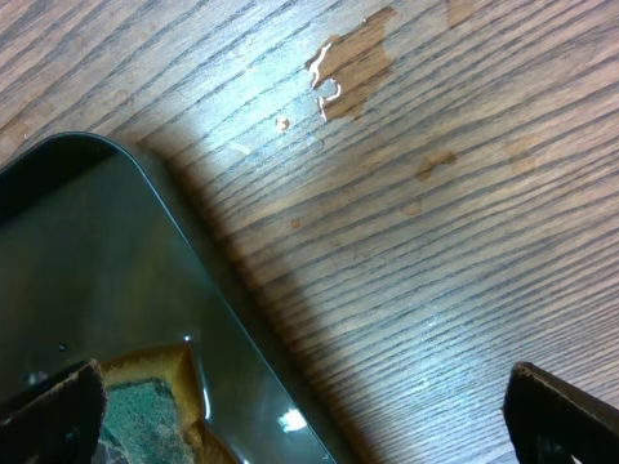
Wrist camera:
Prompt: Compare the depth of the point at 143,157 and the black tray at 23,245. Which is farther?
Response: The black tray at 23,245.

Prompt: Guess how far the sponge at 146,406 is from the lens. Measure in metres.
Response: 0.183 metres.

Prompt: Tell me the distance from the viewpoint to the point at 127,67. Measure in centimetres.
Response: 17.0 centimetres.

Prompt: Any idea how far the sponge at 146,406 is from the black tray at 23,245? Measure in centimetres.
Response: 9.3 centimetres.

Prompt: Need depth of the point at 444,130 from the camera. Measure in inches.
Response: 6.8 inches.

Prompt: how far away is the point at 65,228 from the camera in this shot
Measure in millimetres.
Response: 186 millimetres.

